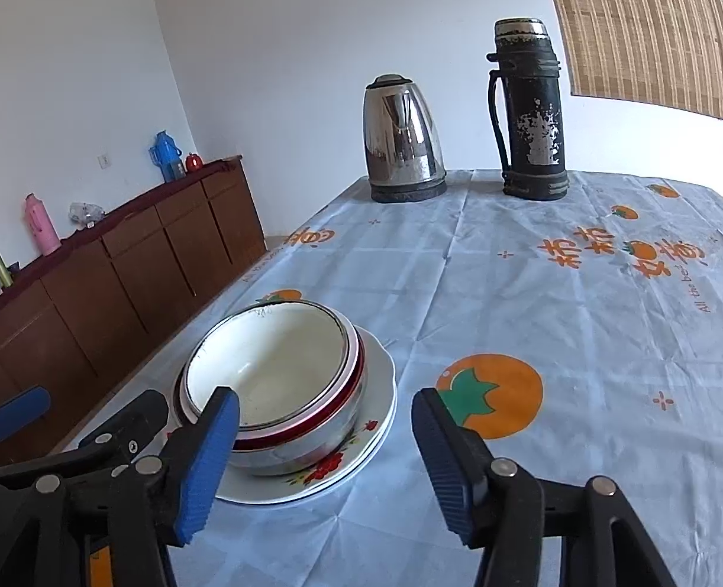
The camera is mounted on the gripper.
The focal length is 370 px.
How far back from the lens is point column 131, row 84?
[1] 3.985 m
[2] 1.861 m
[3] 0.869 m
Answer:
2
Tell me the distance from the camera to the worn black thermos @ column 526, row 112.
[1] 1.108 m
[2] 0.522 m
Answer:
2
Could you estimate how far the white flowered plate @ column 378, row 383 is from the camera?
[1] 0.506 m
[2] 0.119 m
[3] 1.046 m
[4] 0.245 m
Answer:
4
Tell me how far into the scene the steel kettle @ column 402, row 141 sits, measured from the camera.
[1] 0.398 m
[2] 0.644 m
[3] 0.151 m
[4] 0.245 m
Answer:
2
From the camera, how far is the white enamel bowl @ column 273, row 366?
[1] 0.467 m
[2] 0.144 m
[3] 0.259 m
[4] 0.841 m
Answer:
3
